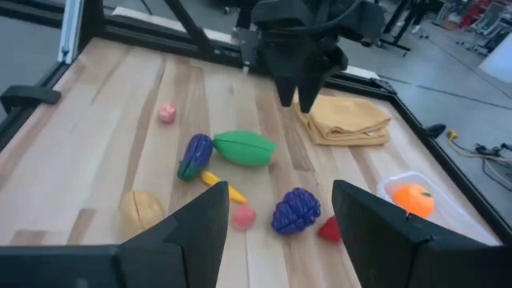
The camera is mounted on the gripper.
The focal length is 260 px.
On which side of the pink wrinkled ball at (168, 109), left or right as the camera sees it, should a brace go so it doesn't tip when the gripper pulls it sideways?
A: left B: right
B: right
If the tan cloth at (346, 122) is the target, which direction of camera turn would worsen the aim, right or left?
A: left B: right
A: left
Would a rule saying the gripper must be to the left of the pink wrinkled ball, in the camera's view, be satisfied?
A: yes B: no
B: no
